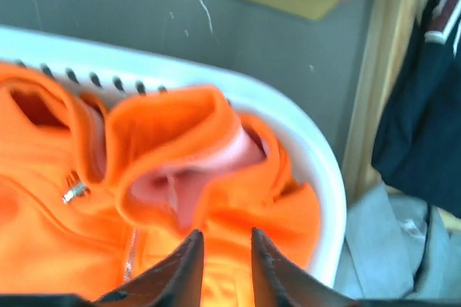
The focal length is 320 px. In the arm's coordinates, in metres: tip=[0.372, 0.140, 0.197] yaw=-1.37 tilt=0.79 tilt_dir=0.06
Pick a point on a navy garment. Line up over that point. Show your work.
Navy garment: at (432, 151)
Going straight down, the gripper lands at: (221, 223)
Offset right in the picture: about 0.227 m
Offset up in the picture: about 0.048 m
Picture right, in the arm's axes = (cos(yaw), sin(yaw)) = (cos(-1.37), sin(-1.37)) = (0.199, -0.980)
Picture up, in the arm's axes = (-sin(yaw), cos(yaw)) = (0.980, 0.199)
Move = offset right * picture right + offset up * picture up = 0.227 * (0.199, -0.980) + 0.048 * (0.980, 0.199) = (0.092, -0.213) m
Target = tip + move = (0.372, 0.140) + (0.092, -0.213) = (0.464, -0.073) m
Length of the move = sqrt(0.092^2 + (-0.213)^2) = 0.232 m
Lined up before the move (within 0.02 m)? 0.232 >= 0.02, so no
